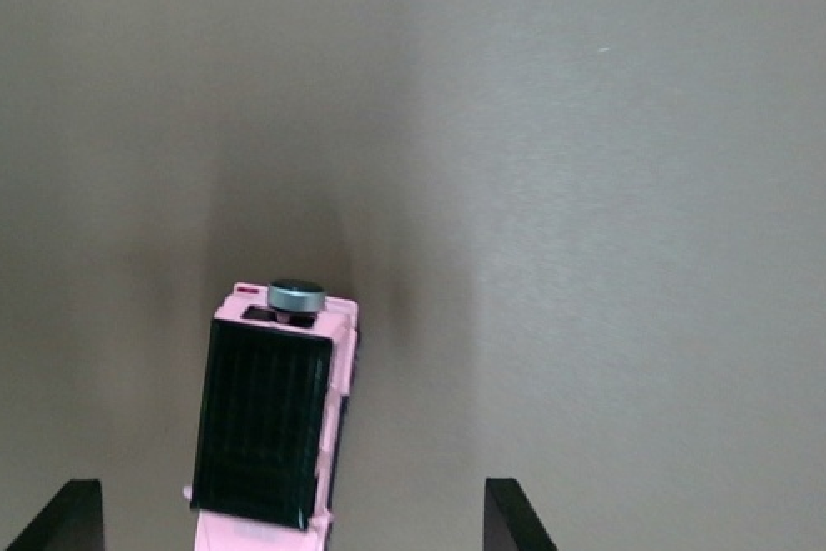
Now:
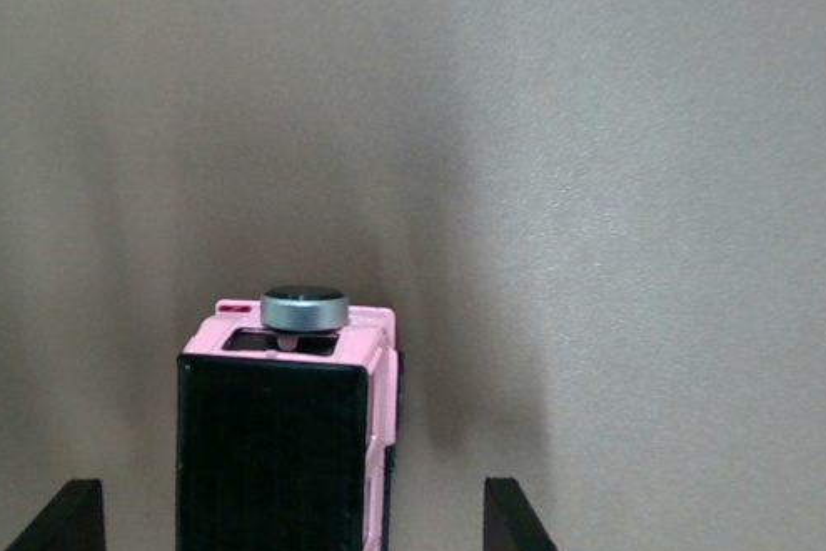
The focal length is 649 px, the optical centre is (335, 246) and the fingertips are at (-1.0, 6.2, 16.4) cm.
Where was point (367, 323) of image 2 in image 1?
[338, 309]
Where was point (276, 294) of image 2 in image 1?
[277, 284]
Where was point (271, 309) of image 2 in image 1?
[274, 294]
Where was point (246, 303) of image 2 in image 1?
[256, 286]
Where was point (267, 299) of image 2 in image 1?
[272, 287]
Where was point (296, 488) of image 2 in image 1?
[280, 413]
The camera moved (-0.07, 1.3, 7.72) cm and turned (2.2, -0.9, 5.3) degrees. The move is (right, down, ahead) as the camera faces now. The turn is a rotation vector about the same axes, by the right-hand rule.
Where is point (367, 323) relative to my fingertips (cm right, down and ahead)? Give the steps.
In image 1: (338, 309)
Lens distortion: small
Without the rotation = (338, 309) rotated by (-2.2, 0.9, -5.3) degrees = (355, 333)
Disparity in x = 355 - 367 = -12 px
Pixels from centre = 355 - 335 = 20 px
Depth = (focal length * move right - pixels from centre * move ahead) / disparity = (649 * (-0.07) - 20 * 7.72) / (-12) = (-45.43 - 154.4) / (-12) = -199.83 / (-12) = 16.7 cm
Right of the camera = (x - centre x) * depth / focal length = (367 - 335) * 16.7 / 649 = 0.8 cm
Down from the camera = (y - centre y) * depth / focal length = (323 - 246) * 16.7 / 649 = 2.0 cm
From the fingertips = (right, down, depth) - fingertips = (0.8, 2.0, 16.7) - (-1.0, 6.2, 16.4) = (1.8, -4.2, 0.3) cm
Is that point where the fingertips would close? no
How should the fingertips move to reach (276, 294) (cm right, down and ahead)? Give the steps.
In image 1: (277, 284)
Lens distortion: small
Without the rotation = (277, 284) rotated by (-2.2, 0.9, -5.3) degrees = (292, 314)
Disparity in y = 314 - 294 = 20 px
Pixels from centre = 314 - 246 = 68 px
Depth = (focal length * move down - pixels from centre * move ahead) / disparity = (649 * 1.3 - 68 * 7.72) / 20 = (843.7 - 524.96) / 20 = 318.74 / 20 = 15.9 cm
Right of the camera = (x - centre x) * depth / focal length = (276 - 335) * 15.9 / 649 = -1.4 cm
Down from the camera = (y - centre y) * depth / focal length = (294 - 246) * 15.9 / 649 = 1.2 cm
From the fingertips = (right, down, depth) - fingertips = (-1.4, 1.2, 15.9) - (-1.0, 6.2, 16.4) = (-0.4, -5.0, -0.5) cm
Is that point where the fingertips would close? no
